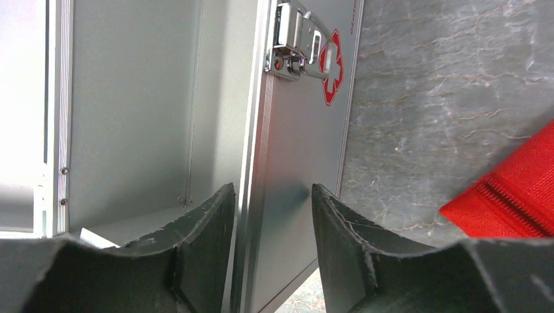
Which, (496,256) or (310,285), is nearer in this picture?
(496,256)

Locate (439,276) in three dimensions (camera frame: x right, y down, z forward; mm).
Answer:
(23, 17, 40)

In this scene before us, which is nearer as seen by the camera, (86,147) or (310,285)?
(86,147)

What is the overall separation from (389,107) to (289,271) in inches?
4.85

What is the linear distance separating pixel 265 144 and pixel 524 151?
0.443 ft

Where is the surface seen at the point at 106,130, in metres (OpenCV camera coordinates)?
(-0.120, -0.019, 0.199)

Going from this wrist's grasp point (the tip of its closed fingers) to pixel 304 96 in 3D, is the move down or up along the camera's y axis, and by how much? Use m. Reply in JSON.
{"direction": "up", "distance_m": 0.046}

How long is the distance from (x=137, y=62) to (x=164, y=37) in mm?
34

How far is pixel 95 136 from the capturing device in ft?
0.632

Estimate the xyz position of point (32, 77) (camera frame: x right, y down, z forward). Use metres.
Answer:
(-0.156, -0.051, 0.179)

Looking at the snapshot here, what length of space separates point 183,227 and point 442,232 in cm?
16.2

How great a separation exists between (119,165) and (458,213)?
229 millimetres

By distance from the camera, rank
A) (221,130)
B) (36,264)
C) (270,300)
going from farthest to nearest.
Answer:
(221,130) > (270,300) > (36,264)

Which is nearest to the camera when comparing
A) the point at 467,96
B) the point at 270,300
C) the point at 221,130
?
the point at 270,300

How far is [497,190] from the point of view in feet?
0.482

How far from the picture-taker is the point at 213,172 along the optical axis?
259 millimetres

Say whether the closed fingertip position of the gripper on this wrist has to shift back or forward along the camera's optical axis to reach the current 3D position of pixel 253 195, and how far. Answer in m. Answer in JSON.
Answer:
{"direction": "back", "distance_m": 0.034}

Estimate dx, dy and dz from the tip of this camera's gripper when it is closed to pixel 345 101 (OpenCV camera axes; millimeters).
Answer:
(47, -54, 36)

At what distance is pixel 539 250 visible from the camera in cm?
3.3

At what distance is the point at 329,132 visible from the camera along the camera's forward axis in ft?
0.561

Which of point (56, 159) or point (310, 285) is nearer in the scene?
point (56, 159)

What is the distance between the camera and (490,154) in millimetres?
163

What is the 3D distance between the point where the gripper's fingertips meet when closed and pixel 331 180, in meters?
0.053

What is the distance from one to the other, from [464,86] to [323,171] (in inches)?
3.88

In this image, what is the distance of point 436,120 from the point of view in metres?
0.176

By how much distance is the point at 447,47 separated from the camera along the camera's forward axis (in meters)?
0.171

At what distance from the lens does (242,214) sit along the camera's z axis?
115 millimetres
